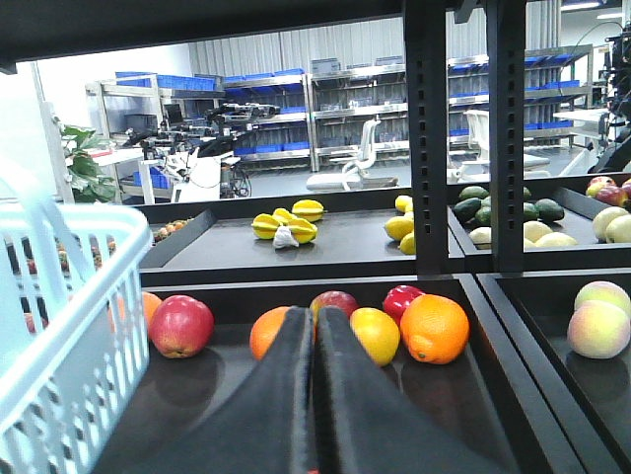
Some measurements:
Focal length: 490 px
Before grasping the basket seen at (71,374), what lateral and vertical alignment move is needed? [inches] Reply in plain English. I'd say 5.9 in left and 5.0 in down.
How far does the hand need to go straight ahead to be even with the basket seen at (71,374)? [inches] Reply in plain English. Close to 5.9 in.
